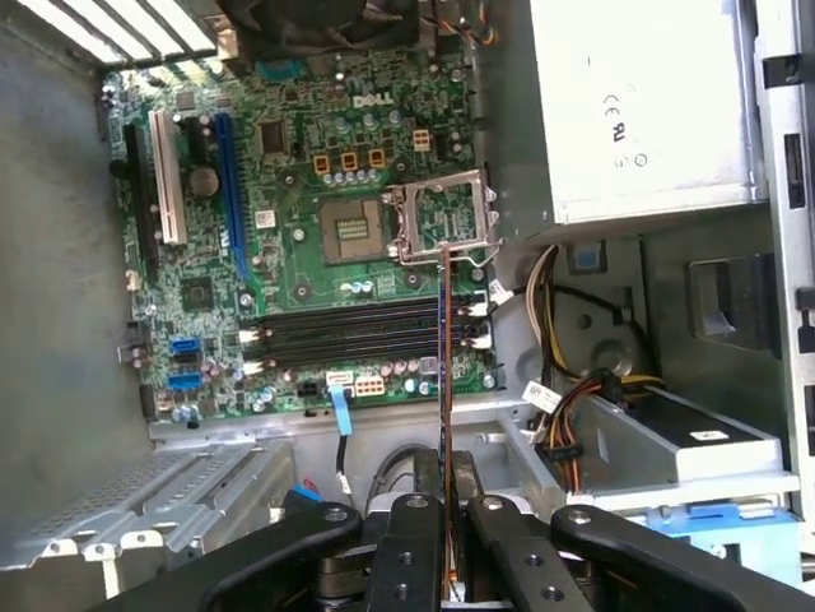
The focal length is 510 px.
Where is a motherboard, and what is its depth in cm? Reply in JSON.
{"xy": [293, 198], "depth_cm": 33.8}
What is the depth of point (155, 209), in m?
0.329
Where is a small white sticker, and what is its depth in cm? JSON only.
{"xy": [539, 395], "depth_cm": 31.4}
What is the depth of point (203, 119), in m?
0.325
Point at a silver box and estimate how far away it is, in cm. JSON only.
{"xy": [627, 94], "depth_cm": 19.1}
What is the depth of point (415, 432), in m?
0.357
